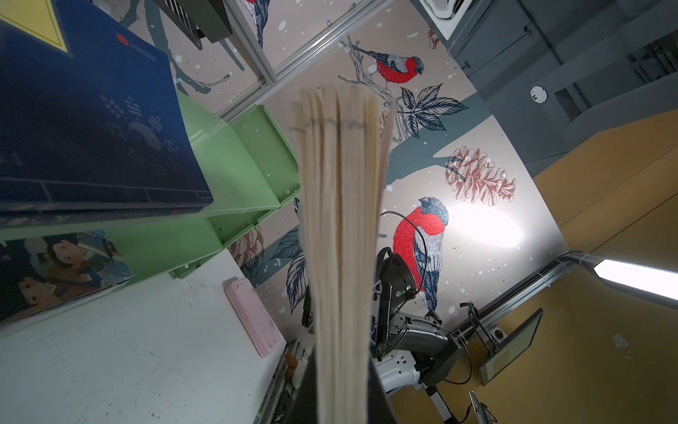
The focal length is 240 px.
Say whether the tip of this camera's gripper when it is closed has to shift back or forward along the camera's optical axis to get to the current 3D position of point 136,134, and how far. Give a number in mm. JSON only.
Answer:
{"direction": "forward", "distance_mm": 59}

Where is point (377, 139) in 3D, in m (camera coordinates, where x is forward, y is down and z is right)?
(0.065, -0.017, 0.011)

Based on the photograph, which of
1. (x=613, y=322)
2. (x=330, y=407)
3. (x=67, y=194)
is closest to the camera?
(x=330, y=407)

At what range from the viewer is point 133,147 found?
5.76 inches

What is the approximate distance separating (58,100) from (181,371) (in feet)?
1.502

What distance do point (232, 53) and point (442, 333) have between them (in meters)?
0.831

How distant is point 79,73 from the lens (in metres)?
0.131

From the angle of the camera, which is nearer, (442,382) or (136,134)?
(136,134)

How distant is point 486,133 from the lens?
29.85 inches

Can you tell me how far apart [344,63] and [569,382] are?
1317 millimetres

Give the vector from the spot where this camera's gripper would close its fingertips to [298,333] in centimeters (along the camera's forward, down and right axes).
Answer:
(73.2, 35.9, -13.3)

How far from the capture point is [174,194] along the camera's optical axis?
164mm

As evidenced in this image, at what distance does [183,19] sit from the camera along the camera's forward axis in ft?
1.101

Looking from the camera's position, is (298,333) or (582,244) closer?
(298,333)

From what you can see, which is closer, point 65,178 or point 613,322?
point 65,178

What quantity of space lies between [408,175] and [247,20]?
59.7 cm

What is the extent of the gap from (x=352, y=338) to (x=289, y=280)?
31.63 inches

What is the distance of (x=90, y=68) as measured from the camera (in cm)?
13.8

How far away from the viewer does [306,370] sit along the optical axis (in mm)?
74

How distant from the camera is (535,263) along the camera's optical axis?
2.604ft

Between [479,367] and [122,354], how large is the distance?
2.580 ft

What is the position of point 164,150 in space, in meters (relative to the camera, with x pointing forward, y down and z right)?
(0.174, -0.038, -0.126)

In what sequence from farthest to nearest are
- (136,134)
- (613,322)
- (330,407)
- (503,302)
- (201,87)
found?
1. (613,322)
2. (503,302)
3. (201,87)
4. (136,134)
5. (330,407)

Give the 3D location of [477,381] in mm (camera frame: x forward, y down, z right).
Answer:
(859, 588, 506)

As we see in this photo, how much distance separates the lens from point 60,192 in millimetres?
98

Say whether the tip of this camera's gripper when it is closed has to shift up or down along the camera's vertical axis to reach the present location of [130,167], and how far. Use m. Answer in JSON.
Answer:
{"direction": "up", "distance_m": 0.072}

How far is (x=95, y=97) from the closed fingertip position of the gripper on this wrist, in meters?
0.178
